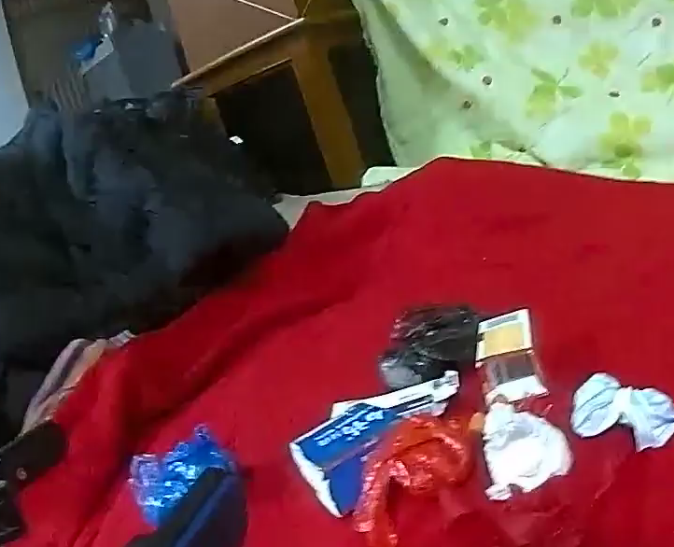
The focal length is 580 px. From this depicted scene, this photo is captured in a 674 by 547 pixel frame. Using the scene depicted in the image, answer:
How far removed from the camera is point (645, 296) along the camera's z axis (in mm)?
517

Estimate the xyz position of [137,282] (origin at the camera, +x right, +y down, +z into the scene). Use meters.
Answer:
(-0.303, 0.010, 0.831)

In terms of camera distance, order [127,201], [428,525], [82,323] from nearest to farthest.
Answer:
1. [428,525]
2. [82,323]
3. [127,201]

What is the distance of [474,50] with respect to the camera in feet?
3.44

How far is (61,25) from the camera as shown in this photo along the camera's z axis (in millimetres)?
4129

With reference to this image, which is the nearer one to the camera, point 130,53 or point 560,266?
point 560,266

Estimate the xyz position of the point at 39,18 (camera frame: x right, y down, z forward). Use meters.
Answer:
(-2.601, -2.073, 3.992)

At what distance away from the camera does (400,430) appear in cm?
40.8

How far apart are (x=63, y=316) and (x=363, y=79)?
2.841ft

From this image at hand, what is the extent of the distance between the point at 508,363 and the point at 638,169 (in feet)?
2.00

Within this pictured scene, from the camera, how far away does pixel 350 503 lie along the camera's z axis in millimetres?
408

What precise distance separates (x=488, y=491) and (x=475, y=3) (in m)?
1.02

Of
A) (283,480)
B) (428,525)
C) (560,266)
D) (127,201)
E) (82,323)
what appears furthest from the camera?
(127,201)

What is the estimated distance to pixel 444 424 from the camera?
410 mm

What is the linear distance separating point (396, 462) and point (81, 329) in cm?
54.8

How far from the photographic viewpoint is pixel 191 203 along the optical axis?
0.82 m

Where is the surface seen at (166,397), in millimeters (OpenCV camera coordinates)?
(-225, 153, 710)

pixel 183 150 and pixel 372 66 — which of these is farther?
pixel 372 66

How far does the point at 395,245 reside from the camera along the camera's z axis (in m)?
0.85

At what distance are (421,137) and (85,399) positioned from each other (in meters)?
0.93

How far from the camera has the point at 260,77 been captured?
4.115 ft

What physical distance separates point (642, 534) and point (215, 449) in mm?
357

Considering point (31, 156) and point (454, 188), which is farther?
point (31, 156)
